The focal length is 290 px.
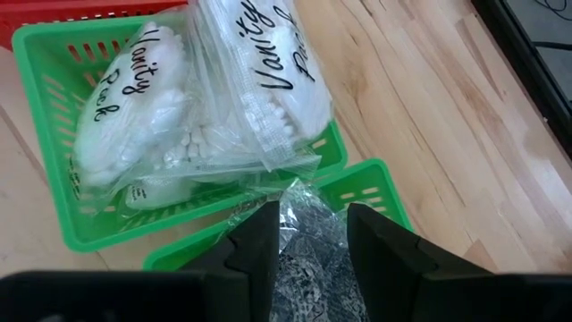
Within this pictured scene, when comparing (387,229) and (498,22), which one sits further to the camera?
(498,22)

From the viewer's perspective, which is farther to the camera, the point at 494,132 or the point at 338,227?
the point at 494,132

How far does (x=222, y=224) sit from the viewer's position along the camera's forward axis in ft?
0.494

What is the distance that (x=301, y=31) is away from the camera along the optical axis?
0.495 feet

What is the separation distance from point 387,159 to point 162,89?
200mm

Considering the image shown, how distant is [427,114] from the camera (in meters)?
0.287

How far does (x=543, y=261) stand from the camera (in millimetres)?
300

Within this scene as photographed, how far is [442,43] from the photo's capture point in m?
0.313

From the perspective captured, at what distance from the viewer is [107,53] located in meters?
0.165

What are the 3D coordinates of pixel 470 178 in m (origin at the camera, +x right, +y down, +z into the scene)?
(0.185, 0.016, 0.290)

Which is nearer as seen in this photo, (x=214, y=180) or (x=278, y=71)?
(x=278, y=71)

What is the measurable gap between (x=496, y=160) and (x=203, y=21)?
1.057ft

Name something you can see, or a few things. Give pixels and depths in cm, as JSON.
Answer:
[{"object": "green bin", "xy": [380, 182], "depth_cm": 19.2}, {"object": "dark crinkly packet", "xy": [312, 255], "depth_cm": 14.9}]

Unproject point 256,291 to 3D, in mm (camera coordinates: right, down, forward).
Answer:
(-7, 29, 66)

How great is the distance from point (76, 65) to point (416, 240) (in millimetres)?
191

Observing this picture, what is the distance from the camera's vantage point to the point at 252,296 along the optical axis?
62mm

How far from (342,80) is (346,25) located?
58 millimetres

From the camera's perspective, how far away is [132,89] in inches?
5.10
